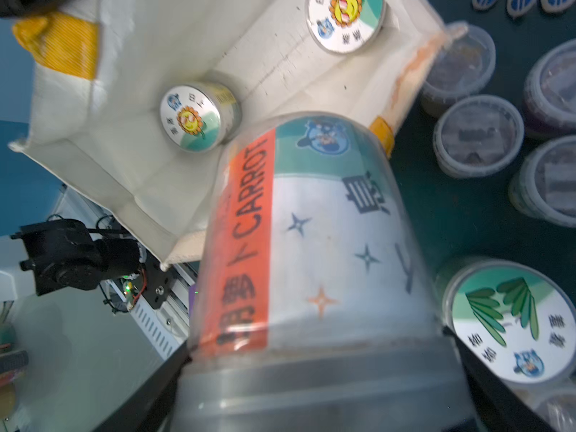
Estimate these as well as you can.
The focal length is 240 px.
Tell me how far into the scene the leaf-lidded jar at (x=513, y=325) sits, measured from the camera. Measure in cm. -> about 16.7 cm
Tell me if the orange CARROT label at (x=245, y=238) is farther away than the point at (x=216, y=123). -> no
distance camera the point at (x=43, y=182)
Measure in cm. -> about 58.6 cm
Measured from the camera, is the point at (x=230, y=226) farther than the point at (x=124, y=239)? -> no
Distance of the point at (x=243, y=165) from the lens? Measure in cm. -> about 8.8 cm
